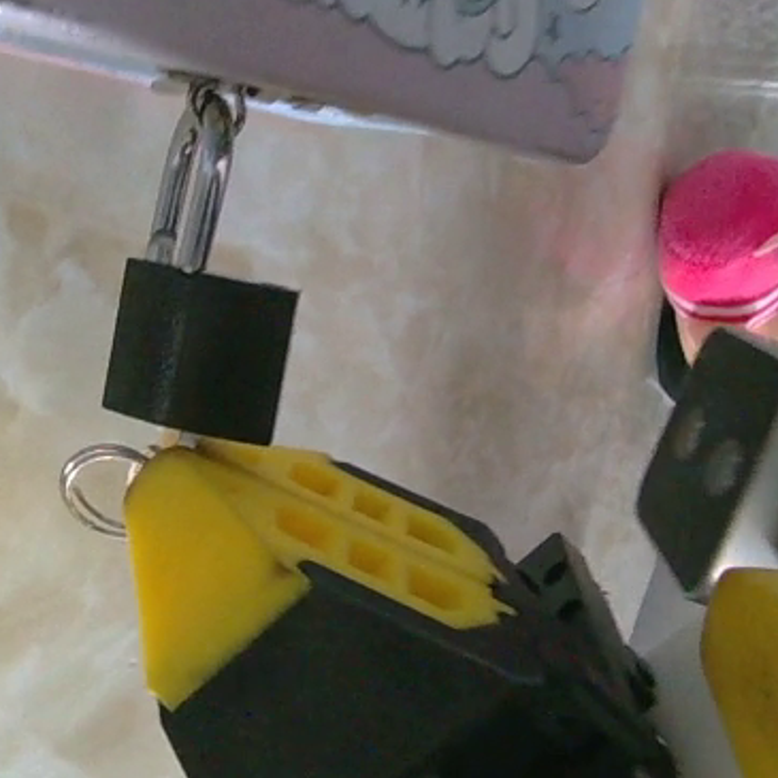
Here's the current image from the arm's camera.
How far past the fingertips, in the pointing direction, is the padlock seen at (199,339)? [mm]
roughly 58mm

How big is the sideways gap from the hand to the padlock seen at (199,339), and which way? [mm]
15mm to the left

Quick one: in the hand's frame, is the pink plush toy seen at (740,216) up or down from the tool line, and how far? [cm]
7.2cm down

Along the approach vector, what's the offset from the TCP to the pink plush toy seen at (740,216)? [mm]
roughly 319mm

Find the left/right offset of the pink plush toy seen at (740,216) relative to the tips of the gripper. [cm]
22.5cm to the right

